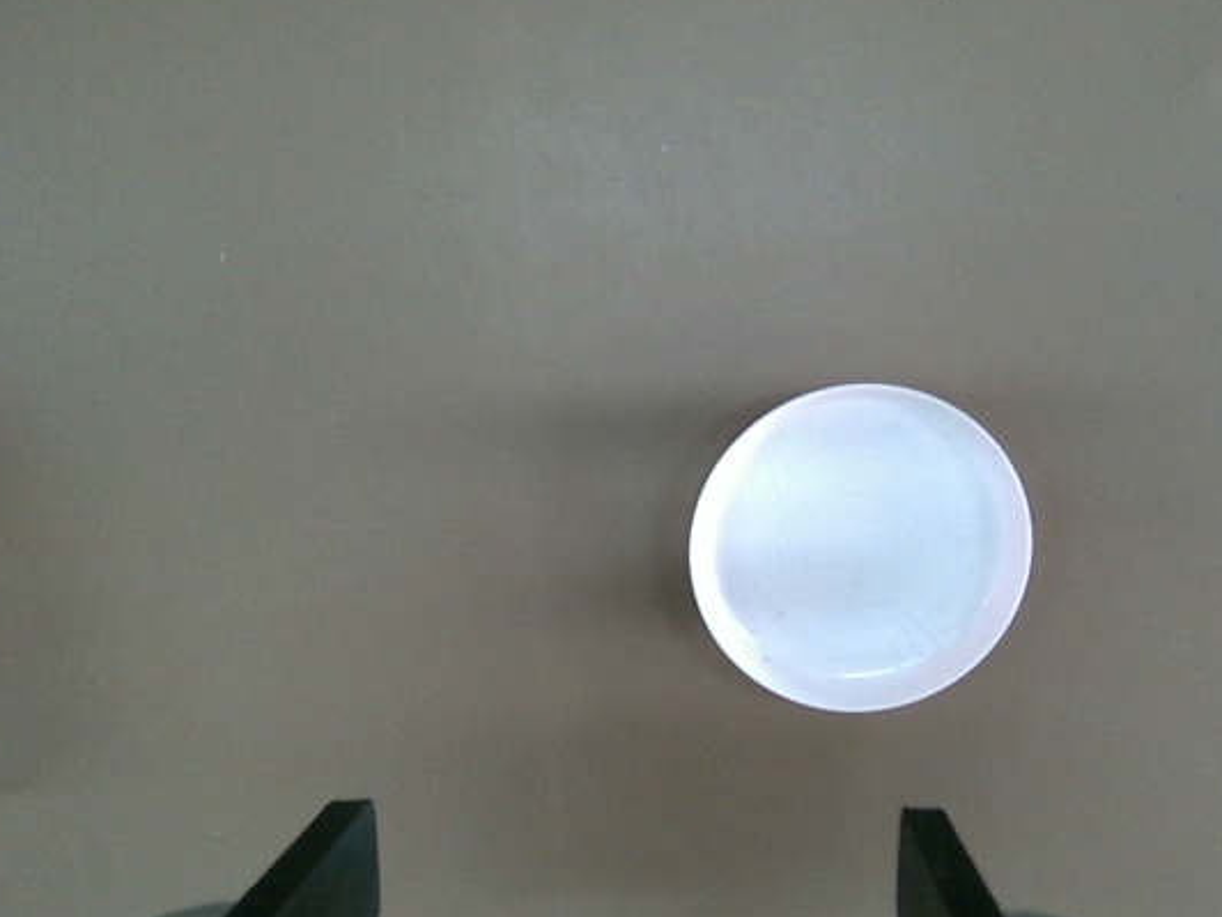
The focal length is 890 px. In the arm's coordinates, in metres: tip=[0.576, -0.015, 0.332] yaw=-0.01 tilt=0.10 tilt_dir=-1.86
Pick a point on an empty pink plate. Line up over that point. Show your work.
Empty pink plate: pixel (860, 548)
Going straight down, the gripper lands at: (695, 484)
Error right in the image ≈ 0.092 m
Error up in the image ≈ -0.037 m
Image right, in the arm's axes = (cos(yaw), sin(yaw)) = (cos(-0.01), sin(-0.01)) = (1.000, -0.010)
Image up, in the arm's axes = (-sin(yaw), cos(yaw)) = (0.010, 1.000)
Move = error right × image right + error up × image up = 0.092 × (1.000, -0.010) + (-0.037) × (0.010, 1.000) = (0.092, -0.038) m
New position = tip + move = (0.576, -0.015) + (0.092, -0.038) = (0.668, -0.053) m
Length of the move = √(0.092² + (-0.038)²) = 0.100 m
Lined up already (within 0.02 m)? 0.100 ≥ 0.02, so no
